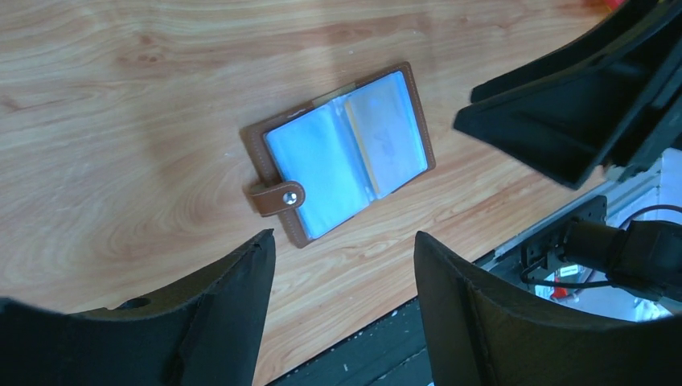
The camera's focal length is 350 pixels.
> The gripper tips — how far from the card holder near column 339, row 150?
14.1 cm
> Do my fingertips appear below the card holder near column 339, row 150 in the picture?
yes
